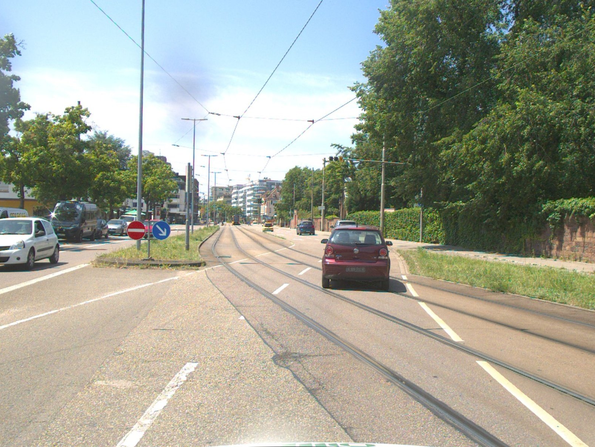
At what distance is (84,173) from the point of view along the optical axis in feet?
153

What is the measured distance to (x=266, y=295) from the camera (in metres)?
12.5

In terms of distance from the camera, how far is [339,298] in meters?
12.1

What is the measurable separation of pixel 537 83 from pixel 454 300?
21.0m

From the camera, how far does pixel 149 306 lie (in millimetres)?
10458

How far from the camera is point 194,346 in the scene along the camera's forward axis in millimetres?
7187

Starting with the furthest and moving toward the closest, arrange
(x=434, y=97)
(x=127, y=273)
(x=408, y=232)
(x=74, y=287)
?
1. (x=408, y=232)
2. (x=434, y=97)
3. (x=127, y=273)
4. (x=74, y=287)

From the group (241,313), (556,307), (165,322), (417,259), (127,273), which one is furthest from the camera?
(417,259)

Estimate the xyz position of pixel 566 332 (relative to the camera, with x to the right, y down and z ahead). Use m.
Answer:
(3.96, 1.52, 8.86)

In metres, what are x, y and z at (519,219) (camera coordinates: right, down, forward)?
(10.79, -0.20, 29.22)

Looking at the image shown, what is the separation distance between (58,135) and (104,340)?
3428 cm

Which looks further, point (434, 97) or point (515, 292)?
point (434, 97)

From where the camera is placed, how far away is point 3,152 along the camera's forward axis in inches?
1410

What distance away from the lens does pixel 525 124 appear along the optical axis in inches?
1086

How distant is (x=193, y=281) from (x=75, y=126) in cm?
3459

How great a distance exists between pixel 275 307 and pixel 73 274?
24.5 feet

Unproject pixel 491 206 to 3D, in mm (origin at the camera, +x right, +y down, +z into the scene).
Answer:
(9671, -803, 30038)

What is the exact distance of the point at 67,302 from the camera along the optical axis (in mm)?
10710

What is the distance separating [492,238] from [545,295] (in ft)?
68.0

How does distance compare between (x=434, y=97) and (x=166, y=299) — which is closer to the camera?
(x=166, y=299)

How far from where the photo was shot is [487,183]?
28.0 m

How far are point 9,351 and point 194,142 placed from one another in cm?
4863

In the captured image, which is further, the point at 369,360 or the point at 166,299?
the point at 166,299
